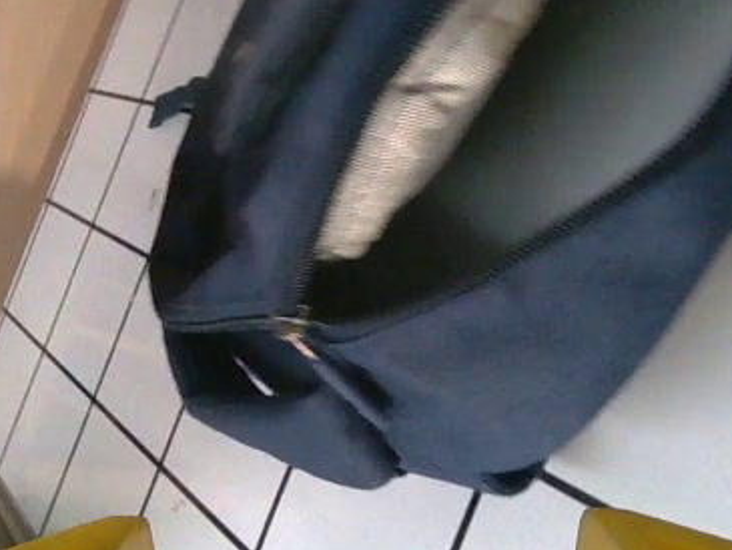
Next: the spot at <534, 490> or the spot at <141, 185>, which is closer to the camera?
The spot at <534, 490> and the spot at <141, 185> differ in depth, and the closer of them is the spot at <534, 490>.
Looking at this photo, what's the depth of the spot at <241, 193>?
Measured from the camera, the spot at <241, 193> is 204 millimeters away.
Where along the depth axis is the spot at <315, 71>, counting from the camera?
The depth of the spot at <315, 71> is 181 millimeters.
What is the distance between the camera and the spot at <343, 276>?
In this image, the depth of the spot at <343, 276> is roughly 205 millimeters.
